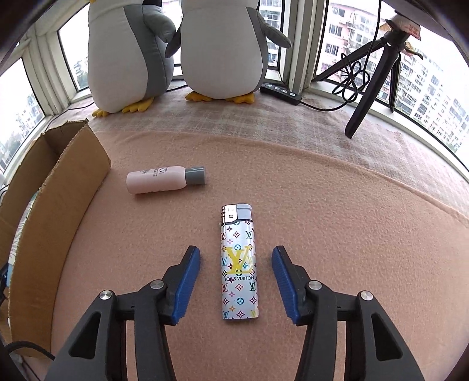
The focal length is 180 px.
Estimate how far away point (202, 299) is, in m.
0.11
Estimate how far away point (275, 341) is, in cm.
9.3
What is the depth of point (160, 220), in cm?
13.9
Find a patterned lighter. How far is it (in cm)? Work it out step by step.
Pixel: (238, 249)
Opposite edges: (221, 262), (255, 260)
Apparent size = sqrt((255 - 221)^2 + (262 - 260)^2) = 34 px
Actual size: about 2.2 cm
Depth = focal length * actual size / apparent size = 180 * 2.2 / 34 = 11.6 cm
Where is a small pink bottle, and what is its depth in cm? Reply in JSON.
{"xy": [166, 178], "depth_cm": 14.0}
